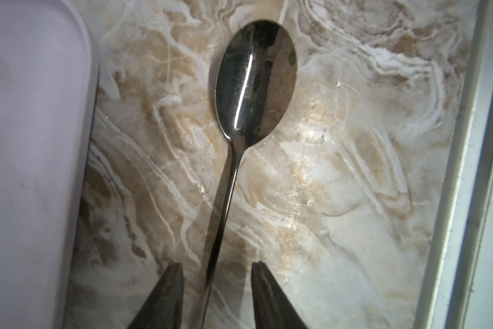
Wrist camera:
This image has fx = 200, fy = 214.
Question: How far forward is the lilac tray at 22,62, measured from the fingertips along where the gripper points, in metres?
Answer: 0.052 metres

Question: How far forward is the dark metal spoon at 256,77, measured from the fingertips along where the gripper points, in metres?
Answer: 0.040 metres

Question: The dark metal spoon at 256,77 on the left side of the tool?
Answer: no

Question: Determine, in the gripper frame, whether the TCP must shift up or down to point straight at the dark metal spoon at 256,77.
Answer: up

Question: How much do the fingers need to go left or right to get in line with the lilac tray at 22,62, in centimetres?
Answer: left 10.6 centimetres

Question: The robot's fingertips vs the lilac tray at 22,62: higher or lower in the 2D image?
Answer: lower

